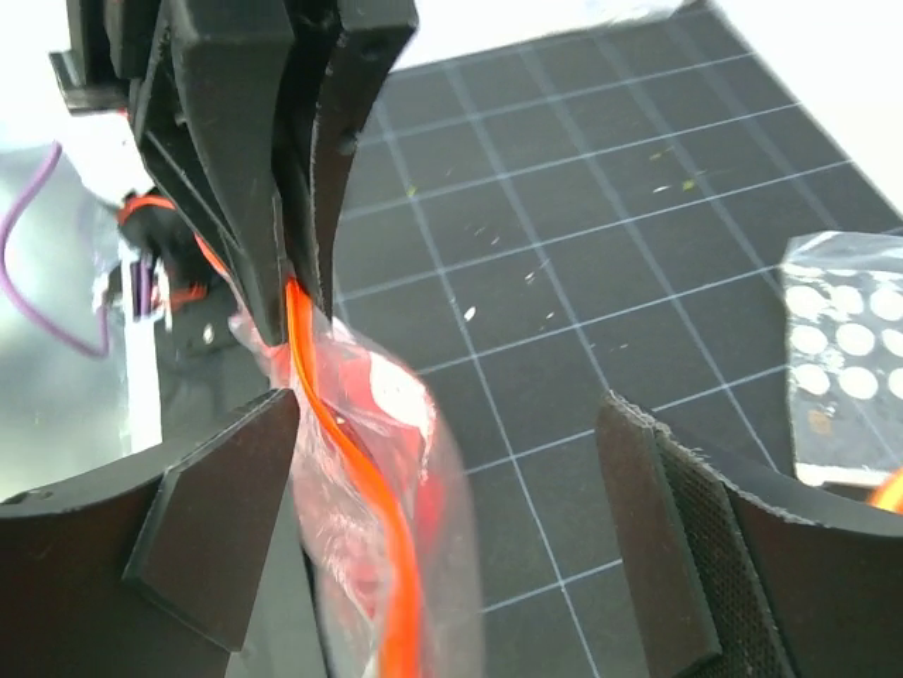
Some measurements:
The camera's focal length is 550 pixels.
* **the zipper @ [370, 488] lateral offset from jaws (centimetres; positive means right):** -2.3
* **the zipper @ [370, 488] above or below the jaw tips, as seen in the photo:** below
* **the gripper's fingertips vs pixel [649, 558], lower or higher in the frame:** higher
